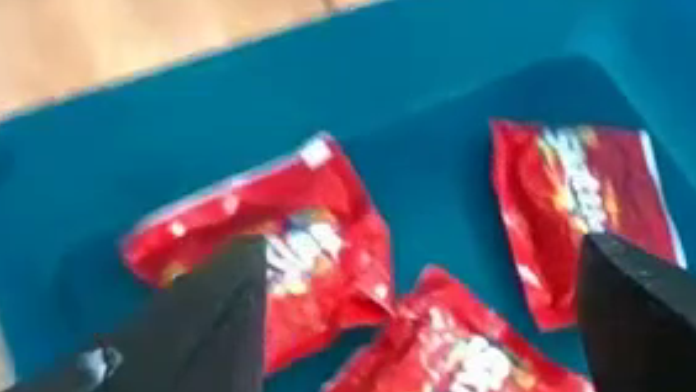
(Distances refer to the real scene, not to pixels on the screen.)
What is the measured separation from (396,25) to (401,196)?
0.210 ft

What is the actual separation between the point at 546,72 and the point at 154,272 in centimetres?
17.4

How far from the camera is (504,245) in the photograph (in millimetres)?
292

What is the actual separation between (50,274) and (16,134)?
6.2 cm

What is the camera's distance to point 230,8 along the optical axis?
326mm

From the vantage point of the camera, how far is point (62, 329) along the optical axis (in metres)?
0.257

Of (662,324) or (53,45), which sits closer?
(662,324)

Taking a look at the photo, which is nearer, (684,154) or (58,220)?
(58,220)

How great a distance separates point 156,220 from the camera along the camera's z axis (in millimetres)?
271

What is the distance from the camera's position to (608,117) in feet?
1.050

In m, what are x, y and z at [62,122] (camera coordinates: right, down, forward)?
(-0.080, -0.021, 0.226)

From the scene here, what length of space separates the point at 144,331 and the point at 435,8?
214mm

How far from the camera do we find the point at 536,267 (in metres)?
0.284

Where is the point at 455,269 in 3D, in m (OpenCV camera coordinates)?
(0.038, 0.026, 0.286)

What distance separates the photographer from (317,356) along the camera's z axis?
0.867ft

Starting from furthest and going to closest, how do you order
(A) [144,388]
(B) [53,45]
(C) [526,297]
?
(B) [53,45] → (C) [526,297] → (A) [144,388]

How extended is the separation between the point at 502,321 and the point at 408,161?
0.230 feet

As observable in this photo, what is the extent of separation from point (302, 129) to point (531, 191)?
85 millimetres

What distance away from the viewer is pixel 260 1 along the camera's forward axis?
1.081 ft

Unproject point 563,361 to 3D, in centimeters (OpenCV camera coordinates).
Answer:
(7.3, 5.5, 27.4)

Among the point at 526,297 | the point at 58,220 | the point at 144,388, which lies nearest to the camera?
the point at 144,388

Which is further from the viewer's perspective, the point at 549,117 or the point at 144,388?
the point at 549,117

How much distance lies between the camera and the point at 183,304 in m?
0.081
